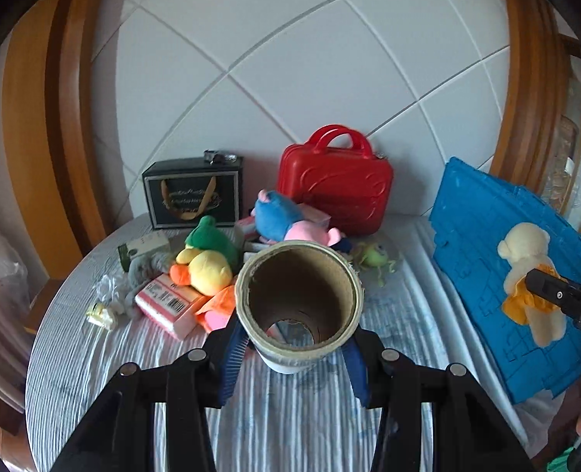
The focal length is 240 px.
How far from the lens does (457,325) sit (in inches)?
15.70

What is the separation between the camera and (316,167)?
534 mm

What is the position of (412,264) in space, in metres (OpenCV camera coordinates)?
(0.330, 0.074, 0.581)

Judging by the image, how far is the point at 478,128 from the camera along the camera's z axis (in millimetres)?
657

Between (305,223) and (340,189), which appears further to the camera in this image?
(340,189)

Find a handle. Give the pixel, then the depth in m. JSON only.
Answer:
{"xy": [361, 142], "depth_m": 0.547}

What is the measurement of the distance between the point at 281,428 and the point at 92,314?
40.4 centimetres

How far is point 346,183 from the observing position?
561 mm

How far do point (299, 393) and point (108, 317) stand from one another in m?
0.371

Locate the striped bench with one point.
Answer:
(79, 336)

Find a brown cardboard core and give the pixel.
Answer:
(299, 301)

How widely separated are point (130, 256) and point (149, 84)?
0.482m

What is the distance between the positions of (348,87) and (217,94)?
37.0 centimetres

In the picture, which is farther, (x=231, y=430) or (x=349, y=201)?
(x=349, y=201)

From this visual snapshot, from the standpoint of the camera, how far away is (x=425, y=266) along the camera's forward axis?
22.52 inches

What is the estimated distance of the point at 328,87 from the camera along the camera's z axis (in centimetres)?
57.4

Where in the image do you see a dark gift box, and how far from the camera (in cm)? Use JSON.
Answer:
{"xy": [193, 193], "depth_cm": 58.1}

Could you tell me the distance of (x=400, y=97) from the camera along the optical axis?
0.598 meters

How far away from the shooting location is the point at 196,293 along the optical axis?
388mm

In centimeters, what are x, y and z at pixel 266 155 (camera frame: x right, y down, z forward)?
(-7.1, -23.8, 67.1)

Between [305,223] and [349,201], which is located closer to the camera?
[305,223]
